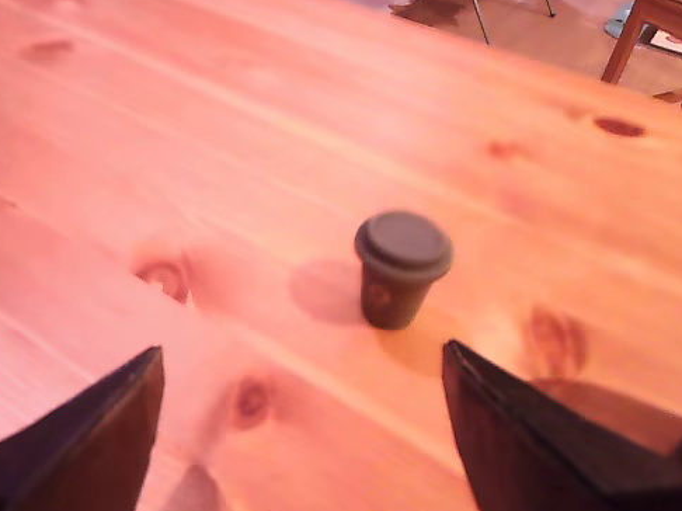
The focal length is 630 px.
### Which sits in front relative to the camera, the wooden table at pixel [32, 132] or the coffee capsule?
The coffee capsule.

### Could a parallel gripper set to 5 centimetres close around the coffee capsule? (yes/no)
Yes.

### Between the wooden table and the coffee capsule at pixel [402, 270], how far is it? Measure in centimeters.
22.2 centimetres.

